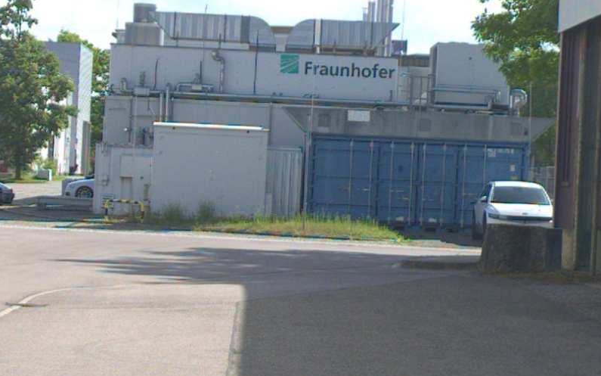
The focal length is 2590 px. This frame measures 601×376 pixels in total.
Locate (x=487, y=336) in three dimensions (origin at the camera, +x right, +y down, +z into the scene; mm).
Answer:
(1828, 1443, 25424)

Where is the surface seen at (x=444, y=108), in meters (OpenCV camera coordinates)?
(4.24, -2.32, 76.59)

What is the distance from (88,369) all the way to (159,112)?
57.0 meters

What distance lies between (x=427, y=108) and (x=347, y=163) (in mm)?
6542

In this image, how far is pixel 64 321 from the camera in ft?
86.5

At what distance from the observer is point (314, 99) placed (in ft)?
253

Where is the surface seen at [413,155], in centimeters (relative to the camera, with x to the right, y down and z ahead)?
(309, -87, 7088)

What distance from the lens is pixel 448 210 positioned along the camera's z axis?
7086 cm

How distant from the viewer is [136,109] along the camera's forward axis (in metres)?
76.6

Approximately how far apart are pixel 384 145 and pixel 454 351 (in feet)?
159

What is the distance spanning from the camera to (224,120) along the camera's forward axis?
76685mm

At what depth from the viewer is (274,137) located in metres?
70.2

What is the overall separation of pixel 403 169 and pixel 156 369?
168ft

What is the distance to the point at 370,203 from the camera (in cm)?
7087

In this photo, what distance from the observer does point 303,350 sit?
72.6ft

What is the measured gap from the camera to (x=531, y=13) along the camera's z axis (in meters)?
52.6
